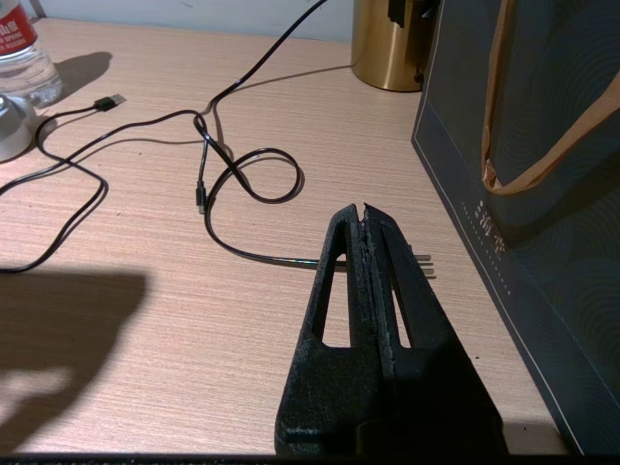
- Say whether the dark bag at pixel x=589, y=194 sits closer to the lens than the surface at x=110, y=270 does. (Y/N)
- Y
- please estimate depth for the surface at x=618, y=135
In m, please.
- Looking through the camera, the surface at x=618, y=135 is about 0.170 m away.
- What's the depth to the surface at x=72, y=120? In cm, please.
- The estimated depth of the surface at x=72, y=120 from the camera is 45.8 cm.
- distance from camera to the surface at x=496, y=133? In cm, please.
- The depth of the surface at x=496, y=133 is 25.2 cm.
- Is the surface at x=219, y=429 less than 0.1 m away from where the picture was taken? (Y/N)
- N
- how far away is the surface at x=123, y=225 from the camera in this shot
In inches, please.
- The distance between the lens and the surface at x=123, y=225 is 14.1 in.
